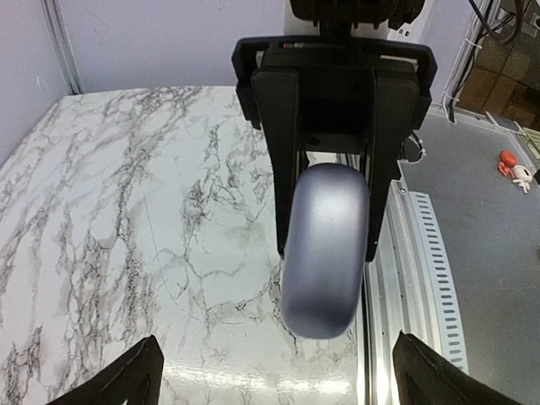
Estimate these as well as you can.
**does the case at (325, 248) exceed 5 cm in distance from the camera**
yes

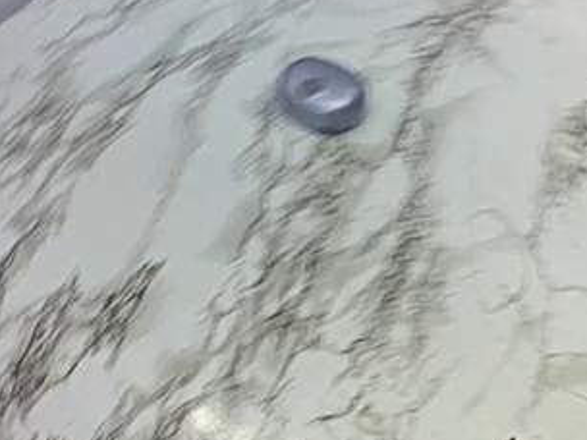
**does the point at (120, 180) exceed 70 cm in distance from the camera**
no

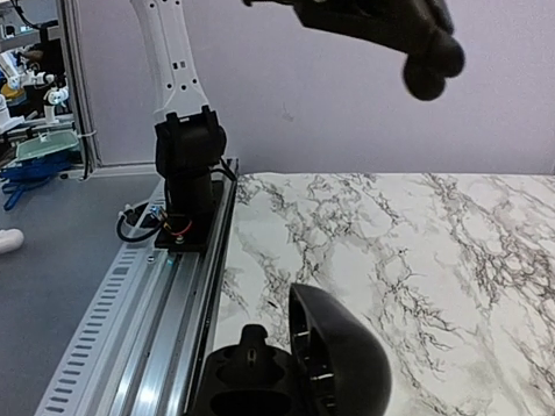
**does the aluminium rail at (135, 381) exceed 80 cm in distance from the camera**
no

